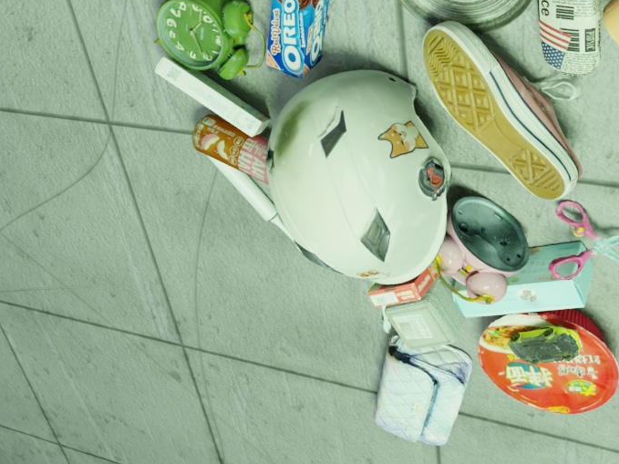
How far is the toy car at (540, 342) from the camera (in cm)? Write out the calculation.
Endpoints: (509, 348), (580, 341)
Real span ≈ 9.3 cm
Apparent span = sqrt((580 - 509)^2 + (348 - 341)^2) = 71 px
Focal length ≈ 840 px
Distance = focal length * real span / apparent span = 840 * 9.3 / 71 = 110.0 cm
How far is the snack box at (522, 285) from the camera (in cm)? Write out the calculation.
Endpoints: (452, 295), (590, 282)
Real span ≈ 18.4 cm
Apparent span = sqrt((590 - 452)^2 + (295 - 282)^2) = 139 px
Distance = focal length * real span / apparent span = 840 * 18.4 / 139 = 111.2 cm
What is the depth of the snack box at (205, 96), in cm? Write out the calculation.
Endpoints: (159, 60), (263, 130)
Real span ≈ 17.0 cm
Apparent span = sqrt((263 - 159)^2 + (130 - 60)^2) = 125 px
Distance = focal length * real span / apparent span = 840 * 17.0 / 125 = 114.2 cm
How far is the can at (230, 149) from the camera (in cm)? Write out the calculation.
Endpoints: (195, 126), (266, 162)
Real span ≈ 11.2 cm
Apparent span = sqrt((266 - 195)^2 + (162 - 126)^2) = 80 px
Distance = focal length * real span / apparent span = 840 * 11.2 / 80 = 117.6 cm
